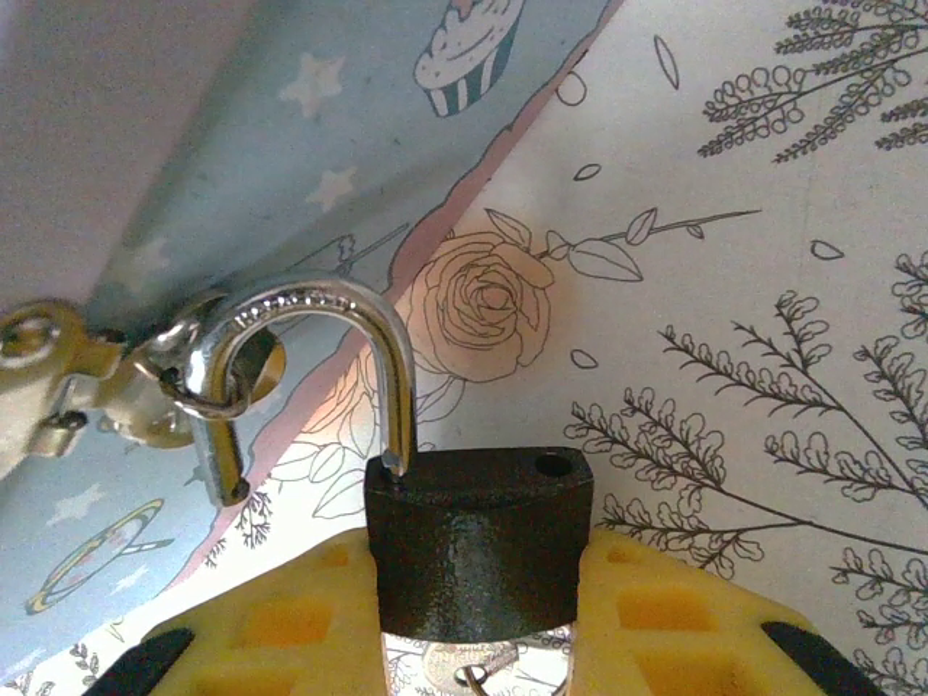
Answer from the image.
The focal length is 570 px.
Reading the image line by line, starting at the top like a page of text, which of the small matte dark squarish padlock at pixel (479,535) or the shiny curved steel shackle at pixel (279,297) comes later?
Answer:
The small matte dark squarish padlock.
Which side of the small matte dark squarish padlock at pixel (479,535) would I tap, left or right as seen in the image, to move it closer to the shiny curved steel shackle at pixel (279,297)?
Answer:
Right.
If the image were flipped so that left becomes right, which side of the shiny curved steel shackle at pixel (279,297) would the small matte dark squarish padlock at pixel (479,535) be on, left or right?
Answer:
Left.
